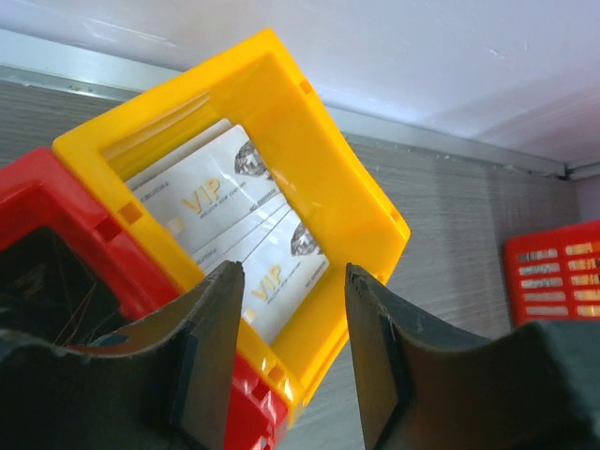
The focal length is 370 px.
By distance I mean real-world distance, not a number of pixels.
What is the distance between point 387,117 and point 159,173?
0.791ft

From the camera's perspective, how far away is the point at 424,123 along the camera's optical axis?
38.8cm

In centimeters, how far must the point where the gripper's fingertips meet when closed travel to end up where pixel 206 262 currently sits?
8.3

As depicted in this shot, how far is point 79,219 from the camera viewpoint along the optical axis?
0.416 ft

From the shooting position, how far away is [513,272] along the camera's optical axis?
1.321 feet

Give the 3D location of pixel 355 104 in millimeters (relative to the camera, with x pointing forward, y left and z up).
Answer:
(329, -49, 110)

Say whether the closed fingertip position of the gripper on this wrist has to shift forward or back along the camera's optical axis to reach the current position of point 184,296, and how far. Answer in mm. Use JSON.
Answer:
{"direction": "back", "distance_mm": 44}

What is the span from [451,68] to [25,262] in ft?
0.98

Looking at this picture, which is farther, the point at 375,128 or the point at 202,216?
the point at 375,128

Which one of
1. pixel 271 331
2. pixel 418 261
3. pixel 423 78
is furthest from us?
pixel 418 261

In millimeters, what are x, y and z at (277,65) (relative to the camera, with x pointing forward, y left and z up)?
(183, 12, 81)

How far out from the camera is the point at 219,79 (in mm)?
166

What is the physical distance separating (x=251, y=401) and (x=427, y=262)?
0.799 ft

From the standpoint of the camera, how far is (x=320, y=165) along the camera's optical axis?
21.5cm

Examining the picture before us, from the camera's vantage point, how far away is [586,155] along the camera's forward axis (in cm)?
55.6

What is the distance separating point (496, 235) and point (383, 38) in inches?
11.26

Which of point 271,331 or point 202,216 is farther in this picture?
point 271,331

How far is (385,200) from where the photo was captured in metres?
0.21

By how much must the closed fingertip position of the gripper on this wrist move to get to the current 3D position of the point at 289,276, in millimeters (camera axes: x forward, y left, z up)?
(100, 5, -15)

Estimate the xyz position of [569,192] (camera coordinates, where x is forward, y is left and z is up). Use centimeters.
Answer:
(55.8, -41.2, 5.3)

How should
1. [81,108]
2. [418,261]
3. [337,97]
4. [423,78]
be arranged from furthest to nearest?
[418,261], [337,97], [423,78], [81,108]

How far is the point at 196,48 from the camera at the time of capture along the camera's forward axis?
0.769ft

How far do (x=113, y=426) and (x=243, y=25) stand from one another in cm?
22.0

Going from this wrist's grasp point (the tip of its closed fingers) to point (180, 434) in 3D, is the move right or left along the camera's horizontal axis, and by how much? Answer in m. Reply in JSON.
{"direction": "left", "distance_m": 0.021}

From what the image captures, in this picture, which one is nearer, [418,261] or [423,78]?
[423,78]

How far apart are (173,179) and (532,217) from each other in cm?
46.2

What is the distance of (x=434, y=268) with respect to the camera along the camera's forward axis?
0.35 m
